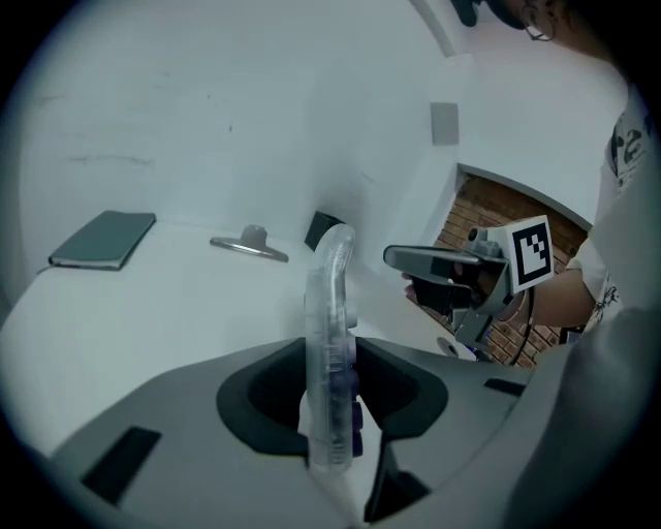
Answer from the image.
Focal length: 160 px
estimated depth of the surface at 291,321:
24.0 centimetres.
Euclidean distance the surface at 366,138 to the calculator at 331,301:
65.6 centimetres.
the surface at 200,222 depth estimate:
35.4 centimetres.
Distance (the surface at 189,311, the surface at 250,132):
43.4 centimetres.
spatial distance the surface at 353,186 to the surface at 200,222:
54.2 centimetres.
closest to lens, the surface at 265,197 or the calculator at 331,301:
The calculator at 331,301.
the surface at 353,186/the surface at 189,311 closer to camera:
The surface at 189,311.
